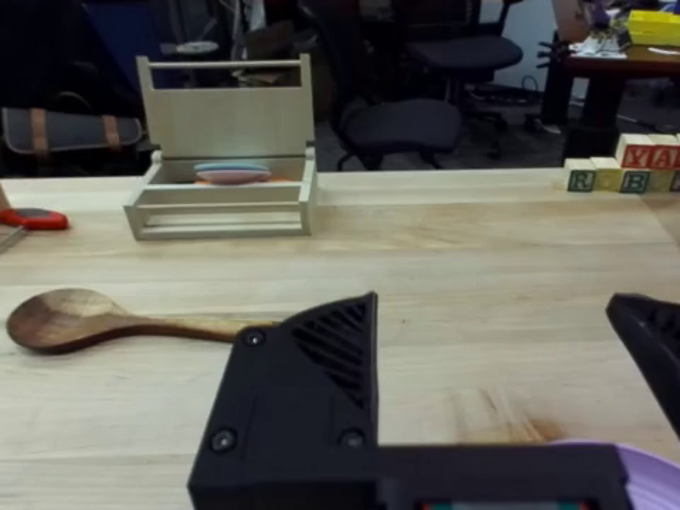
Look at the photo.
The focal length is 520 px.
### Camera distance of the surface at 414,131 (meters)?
1.870 meters

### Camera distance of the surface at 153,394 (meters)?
0.388 meters

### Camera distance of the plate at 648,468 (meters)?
0.287 meters

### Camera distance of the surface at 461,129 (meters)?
1.915 meters

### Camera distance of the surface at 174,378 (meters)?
0.399 meters

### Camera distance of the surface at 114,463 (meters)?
0.344 meters

